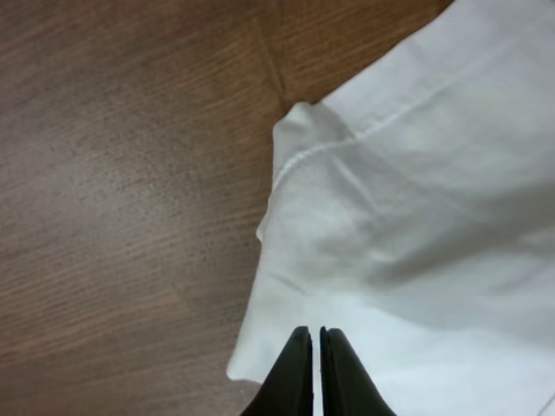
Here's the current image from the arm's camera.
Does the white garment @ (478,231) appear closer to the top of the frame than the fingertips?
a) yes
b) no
a) yes
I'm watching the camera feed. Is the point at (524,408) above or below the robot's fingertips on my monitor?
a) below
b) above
a) below
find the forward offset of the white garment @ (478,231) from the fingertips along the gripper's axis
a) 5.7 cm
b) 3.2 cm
a) 5.7 cm
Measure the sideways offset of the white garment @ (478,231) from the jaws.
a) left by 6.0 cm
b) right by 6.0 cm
b) right by 6.0 cm
